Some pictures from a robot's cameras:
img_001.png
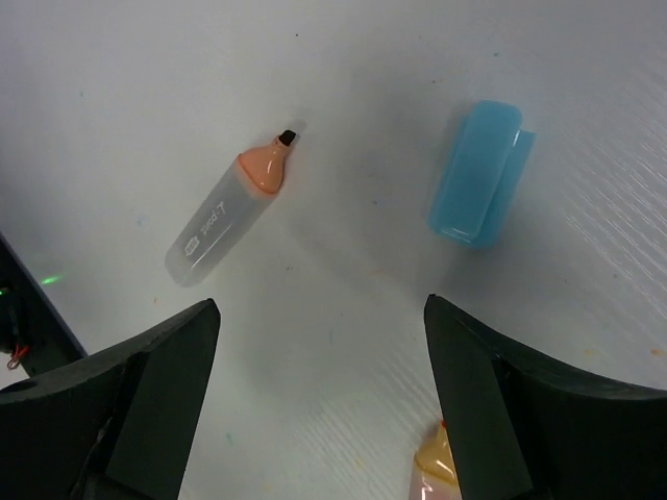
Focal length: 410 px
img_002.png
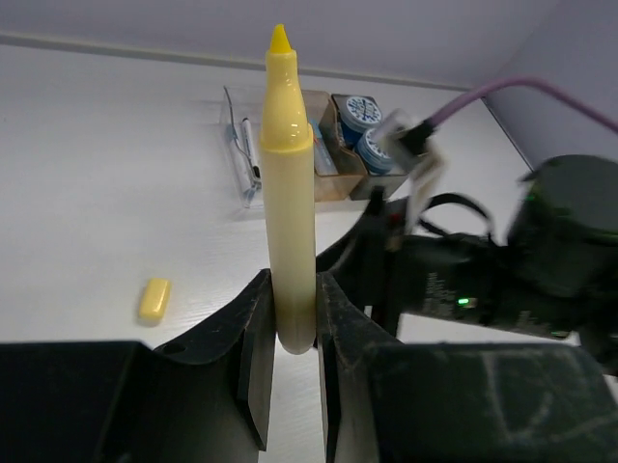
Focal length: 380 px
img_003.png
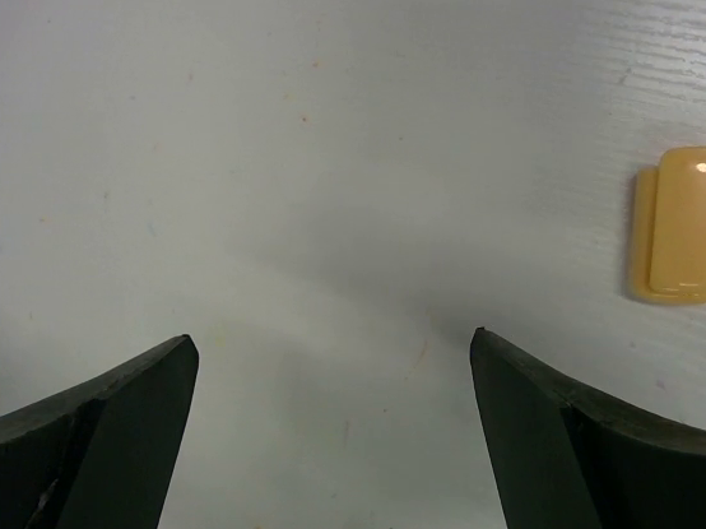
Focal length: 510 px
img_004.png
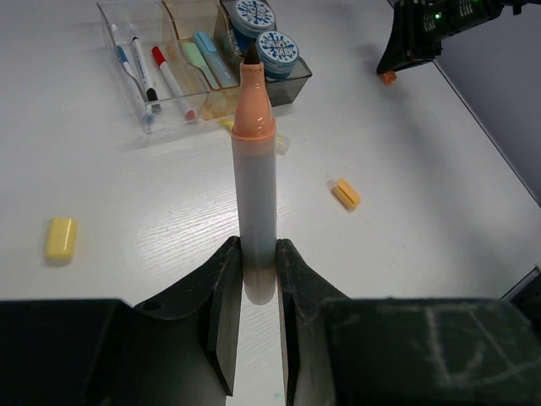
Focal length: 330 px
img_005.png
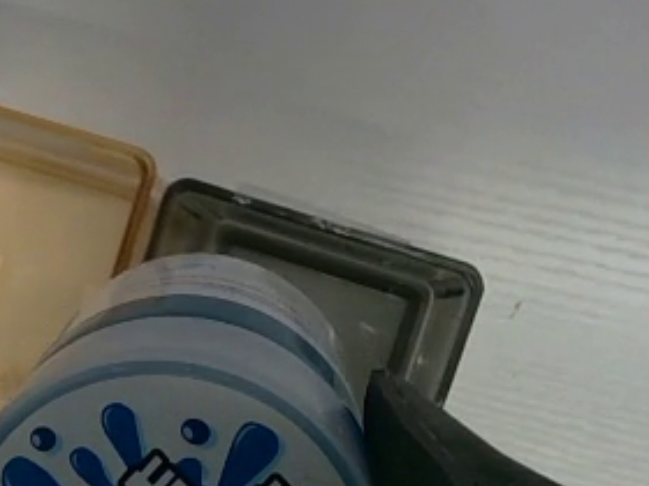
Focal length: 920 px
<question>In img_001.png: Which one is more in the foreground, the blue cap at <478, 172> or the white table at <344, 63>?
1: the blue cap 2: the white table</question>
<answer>1</answer>
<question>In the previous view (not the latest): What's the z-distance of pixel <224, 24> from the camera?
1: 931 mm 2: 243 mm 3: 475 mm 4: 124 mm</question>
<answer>3</answer>
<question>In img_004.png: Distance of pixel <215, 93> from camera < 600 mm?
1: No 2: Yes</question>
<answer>2</answer>
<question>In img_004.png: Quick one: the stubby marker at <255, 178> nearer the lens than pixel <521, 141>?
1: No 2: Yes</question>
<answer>2</answer>
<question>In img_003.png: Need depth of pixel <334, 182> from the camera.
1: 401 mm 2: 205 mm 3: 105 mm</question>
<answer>2</answer>
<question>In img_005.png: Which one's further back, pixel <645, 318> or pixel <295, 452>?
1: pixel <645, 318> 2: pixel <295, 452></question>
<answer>1</answer>
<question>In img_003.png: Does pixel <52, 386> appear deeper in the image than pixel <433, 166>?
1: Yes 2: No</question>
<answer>1</answer>
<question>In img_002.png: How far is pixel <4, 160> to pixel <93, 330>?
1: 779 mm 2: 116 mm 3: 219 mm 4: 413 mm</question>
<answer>3</answer>
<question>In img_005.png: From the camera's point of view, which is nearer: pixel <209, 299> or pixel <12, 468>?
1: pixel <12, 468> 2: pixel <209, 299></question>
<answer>1</answer>
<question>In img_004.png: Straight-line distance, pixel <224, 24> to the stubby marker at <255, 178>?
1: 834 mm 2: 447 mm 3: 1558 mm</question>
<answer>2</answer>
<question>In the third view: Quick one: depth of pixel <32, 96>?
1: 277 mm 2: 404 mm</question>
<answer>1</answer>
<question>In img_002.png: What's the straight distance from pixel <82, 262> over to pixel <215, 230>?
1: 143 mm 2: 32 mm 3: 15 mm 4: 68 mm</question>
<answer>1</answer>
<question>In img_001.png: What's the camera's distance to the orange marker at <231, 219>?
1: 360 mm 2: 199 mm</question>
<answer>2</answer>
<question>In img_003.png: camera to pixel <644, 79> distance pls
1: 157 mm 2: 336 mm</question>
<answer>1</answer>
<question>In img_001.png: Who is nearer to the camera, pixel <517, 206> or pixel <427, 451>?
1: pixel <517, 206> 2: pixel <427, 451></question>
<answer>1</answer>
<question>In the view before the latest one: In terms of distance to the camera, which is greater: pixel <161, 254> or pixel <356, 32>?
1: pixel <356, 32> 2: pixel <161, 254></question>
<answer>1</answer>
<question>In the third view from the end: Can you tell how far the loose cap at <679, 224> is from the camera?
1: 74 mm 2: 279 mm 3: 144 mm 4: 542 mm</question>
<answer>3</answer>
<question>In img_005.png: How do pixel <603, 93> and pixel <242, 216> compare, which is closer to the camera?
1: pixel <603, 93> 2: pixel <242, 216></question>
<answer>2</answer>
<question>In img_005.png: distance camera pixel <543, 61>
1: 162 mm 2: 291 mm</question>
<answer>2</answer>
